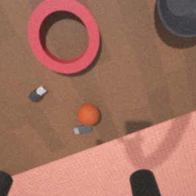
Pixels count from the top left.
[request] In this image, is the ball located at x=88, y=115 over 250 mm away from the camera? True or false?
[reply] true
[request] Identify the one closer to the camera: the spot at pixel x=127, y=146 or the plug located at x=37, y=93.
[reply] the plug located at x=37, y=93
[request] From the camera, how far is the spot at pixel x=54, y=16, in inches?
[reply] roughly 13 in
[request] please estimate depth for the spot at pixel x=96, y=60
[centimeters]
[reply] roughly 35 cm
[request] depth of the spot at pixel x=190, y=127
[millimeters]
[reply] roughly 1498 mm
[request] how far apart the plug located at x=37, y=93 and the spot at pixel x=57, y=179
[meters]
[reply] roughly 1.57 m
